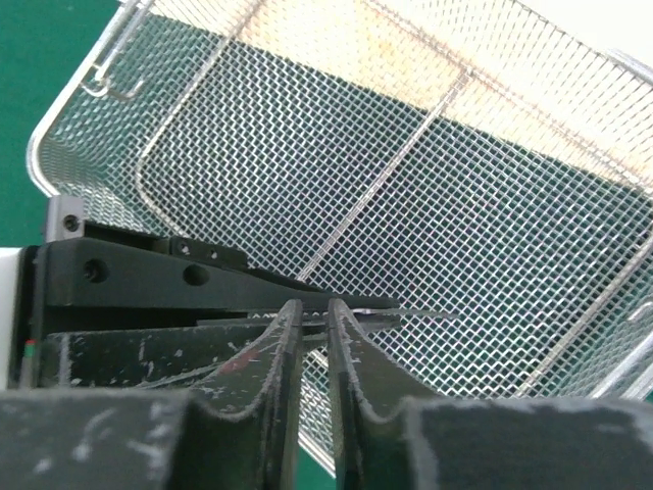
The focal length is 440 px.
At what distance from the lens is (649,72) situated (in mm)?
203

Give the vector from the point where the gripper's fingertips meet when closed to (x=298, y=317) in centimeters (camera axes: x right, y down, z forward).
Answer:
(-0.5, 0.2, -0.8)

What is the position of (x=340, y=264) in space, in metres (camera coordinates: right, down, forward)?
(0.009, 0.013, 0.297)

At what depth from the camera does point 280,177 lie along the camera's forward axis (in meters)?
0.311

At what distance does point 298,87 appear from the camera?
12.39 inches

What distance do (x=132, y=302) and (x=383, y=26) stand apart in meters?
0.256

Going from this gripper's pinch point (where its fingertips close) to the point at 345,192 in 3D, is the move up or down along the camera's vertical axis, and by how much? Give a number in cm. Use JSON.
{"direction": "up", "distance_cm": 5.7}

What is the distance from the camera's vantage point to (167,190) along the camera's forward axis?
329 mm

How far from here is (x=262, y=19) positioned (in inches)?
12.73

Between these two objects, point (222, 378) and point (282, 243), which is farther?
point (282, 243)

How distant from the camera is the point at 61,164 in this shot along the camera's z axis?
291mm

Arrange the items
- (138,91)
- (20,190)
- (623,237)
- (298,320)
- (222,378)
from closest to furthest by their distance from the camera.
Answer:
(222,378) → (298,320) → (623,237) → (138,91) → (20,190)

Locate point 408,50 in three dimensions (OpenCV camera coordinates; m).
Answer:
(0.056, -0.132, 0.299)

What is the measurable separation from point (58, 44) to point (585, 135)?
15.87 inches

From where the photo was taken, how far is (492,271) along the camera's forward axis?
28.0 centimetres

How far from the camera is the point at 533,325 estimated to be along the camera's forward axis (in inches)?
10.55

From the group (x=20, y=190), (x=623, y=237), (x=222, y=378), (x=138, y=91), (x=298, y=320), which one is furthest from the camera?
(x=20, y=190)

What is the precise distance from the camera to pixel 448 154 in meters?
0.287

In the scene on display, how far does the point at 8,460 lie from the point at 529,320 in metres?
0.286

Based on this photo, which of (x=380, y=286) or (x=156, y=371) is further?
(x=380, y=286)

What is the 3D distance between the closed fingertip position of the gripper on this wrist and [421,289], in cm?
15.0

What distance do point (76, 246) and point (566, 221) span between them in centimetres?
26.3

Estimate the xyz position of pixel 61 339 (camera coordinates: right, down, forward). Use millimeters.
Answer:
(-78, 28, 129)

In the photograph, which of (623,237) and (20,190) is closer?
(623,237)

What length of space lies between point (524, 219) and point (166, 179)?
253mm

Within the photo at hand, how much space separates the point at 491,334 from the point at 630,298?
0.083 meters

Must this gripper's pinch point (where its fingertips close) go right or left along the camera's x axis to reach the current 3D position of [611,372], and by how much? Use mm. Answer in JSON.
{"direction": "right", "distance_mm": 138}
